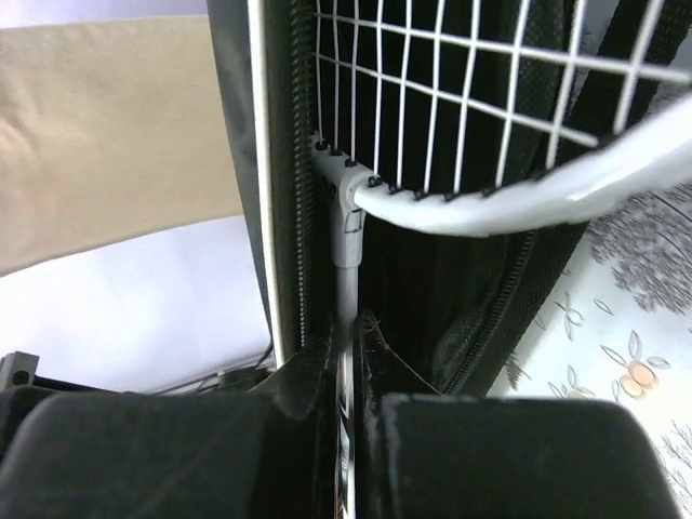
The surface at <191, 357> appears at a camera distance of 807 mm.
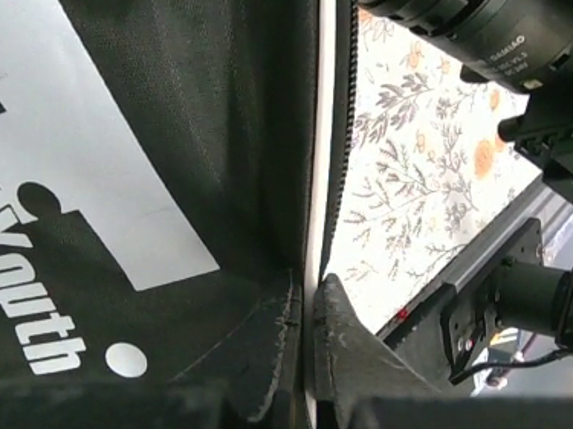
The surface at <257, 379> appears at a camera distance of 81 mm.
